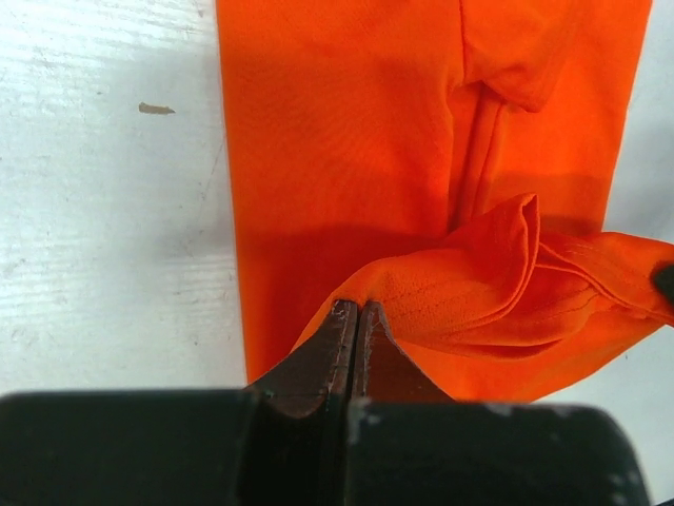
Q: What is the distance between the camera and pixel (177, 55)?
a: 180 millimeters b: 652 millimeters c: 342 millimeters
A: a
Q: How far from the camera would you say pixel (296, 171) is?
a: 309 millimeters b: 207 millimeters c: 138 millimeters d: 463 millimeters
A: b
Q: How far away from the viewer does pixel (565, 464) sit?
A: 29 millimeters.
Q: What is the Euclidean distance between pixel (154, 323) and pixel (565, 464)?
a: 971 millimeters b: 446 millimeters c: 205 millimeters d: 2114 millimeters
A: c
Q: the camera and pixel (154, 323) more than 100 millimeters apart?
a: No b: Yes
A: b
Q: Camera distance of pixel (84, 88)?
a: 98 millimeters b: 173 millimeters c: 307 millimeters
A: b
